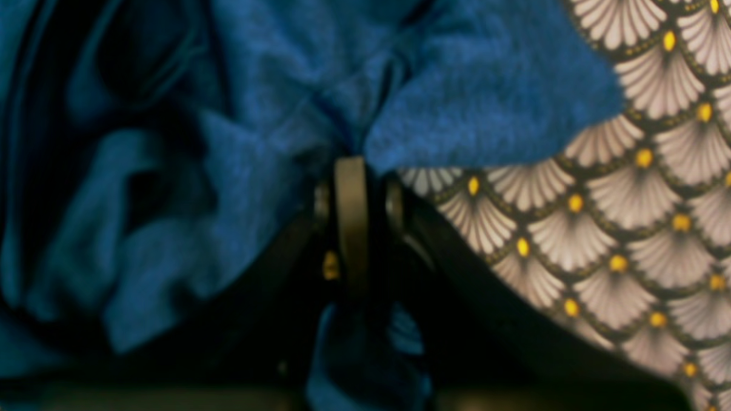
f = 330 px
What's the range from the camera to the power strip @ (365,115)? I don't see a power strip.
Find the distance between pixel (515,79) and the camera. 10.2 cm
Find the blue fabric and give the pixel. (255,111)
